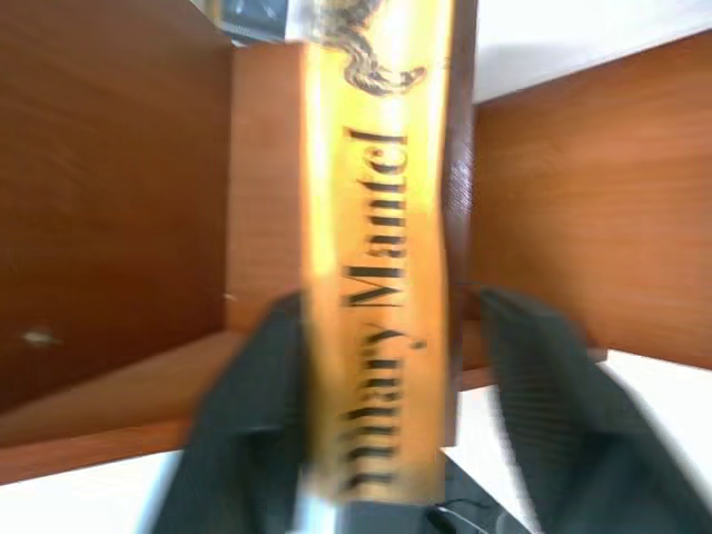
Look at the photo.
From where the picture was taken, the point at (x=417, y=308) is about 0.08 m away.
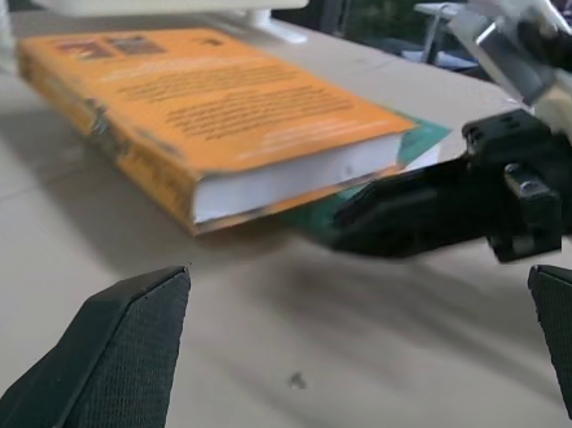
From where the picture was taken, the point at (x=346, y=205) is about 0.27 m away.
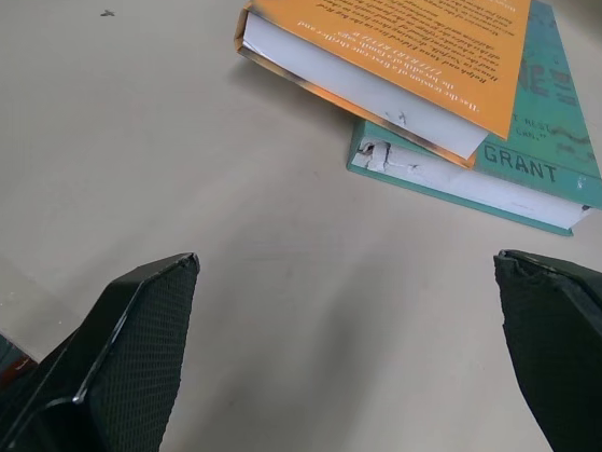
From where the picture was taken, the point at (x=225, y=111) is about 0.26 m away.
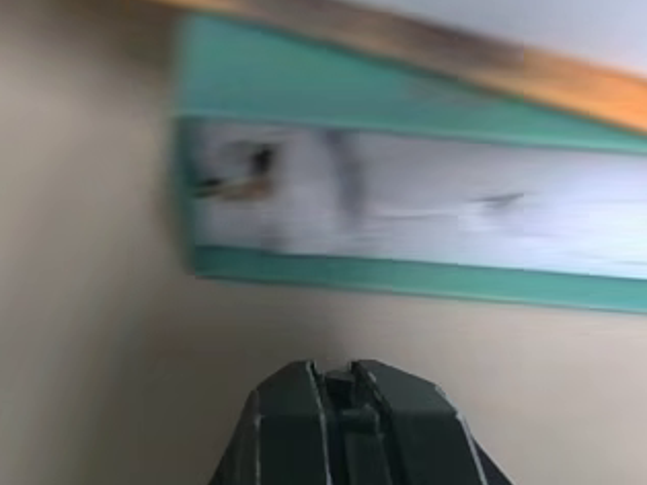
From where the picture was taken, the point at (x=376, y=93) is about 0.09 m away.
